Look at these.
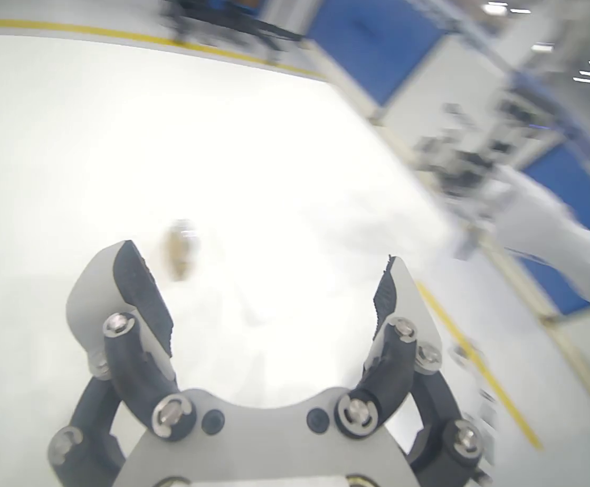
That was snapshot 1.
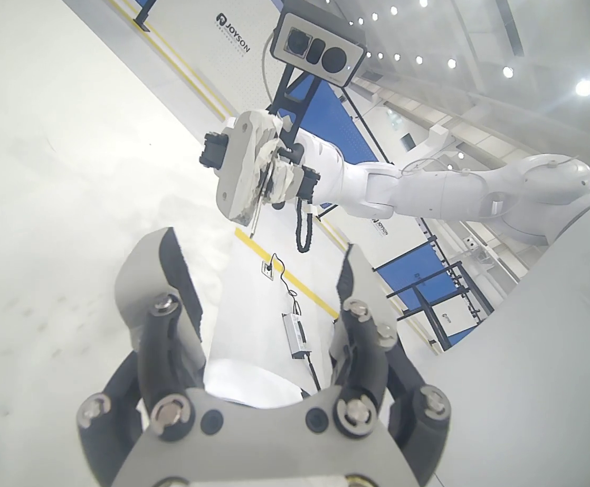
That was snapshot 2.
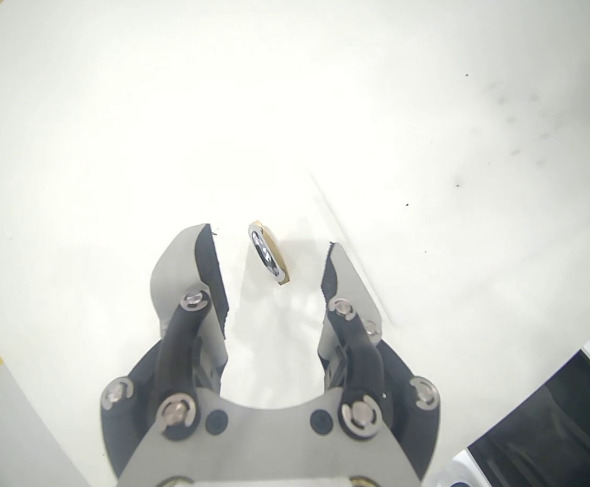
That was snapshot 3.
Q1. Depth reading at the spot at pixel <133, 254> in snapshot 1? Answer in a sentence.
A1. The spot at pixel <133, 254> in snapshot 1 lies at roughly 9.9cm from the camera.

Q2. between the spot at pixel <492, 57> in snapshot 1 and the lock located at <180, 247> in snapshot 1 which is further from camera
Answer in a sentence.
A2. Comparing how far the spot at pixel <492, 57> in snapshot 1 and the lock located at <180, 247> in snapshot 1 are from the camera, the farther is the spot at pixel <492, 57> in snapshot 1.

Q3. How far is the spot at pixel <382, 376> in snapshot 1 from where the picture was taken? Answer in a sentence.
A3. Relative to the camera, the spot at pixel <382, 376> in snapshot 1 sits at a depth of 7.3cm.

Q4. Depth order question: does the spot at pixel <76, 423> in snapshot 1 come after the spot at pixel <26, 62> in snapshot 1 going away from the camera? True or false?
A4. false

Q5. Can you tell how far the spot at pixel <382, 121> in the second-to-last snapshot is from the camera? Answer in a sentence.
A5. The spot at pixel <382, 121> in the second-to-last snapshot has a depth from the camera of 605.1cm.

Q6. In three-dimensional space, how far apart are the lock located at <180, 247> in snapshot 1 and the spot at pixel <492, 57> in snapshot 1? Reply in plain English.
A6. Straight-line distance, the lock located at <180, 247> in snapshot 1 to the spot at pixel <492, 57> in snapshot 1: 319.8cm.

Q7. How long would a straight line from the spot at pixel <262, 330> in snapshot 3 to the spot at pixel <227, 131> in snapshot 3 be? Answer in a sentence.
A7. The direct distance between the spot at pixel <262, 330> in snapshot 3 and the spot at pixel <227, 131> in snapshot 3 works out to 16.2cm.

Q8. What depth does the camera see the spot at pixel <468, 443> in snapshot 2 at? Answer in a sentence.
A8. The camera depth at the spot at pixel <468, 443> in snapshot 2 is 29.6cm.

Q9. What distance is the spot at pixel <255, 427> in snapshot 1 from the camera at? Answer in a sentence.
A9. The distance from the camera to the spot at pixel <255, 427> in snapshot 1 comes out to 5.8cm.

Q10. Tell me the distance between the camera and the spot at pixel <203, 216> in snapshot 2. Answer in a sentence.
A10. The z-distance from the camera to the spot at pixel <203, 216> in snapshot 2 is 47.6cm.

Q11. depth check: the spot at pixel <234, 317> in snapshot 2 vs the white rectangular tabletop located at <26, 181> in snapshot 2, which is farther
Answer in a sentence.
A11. Of the spot at pixel <234, 317> in snapshot 2 and the white rectangular tabletop located at <26, 181> in snapshot 2, the more remote from the camera is the spot at pixel <234, 317> in snapshot 2.

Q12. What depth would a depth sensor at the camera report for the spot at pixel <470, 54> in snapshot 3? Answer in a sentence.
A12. Looking through the camera, the spot at pixel <470, 54> in snapshot 3 is about 19.9cm away.

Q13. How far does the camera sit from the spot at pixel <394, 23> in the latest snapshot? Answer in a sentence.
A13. The image puts the spot at pixel <394, 23> in the latest snapshot at a depth of 20.2cm.

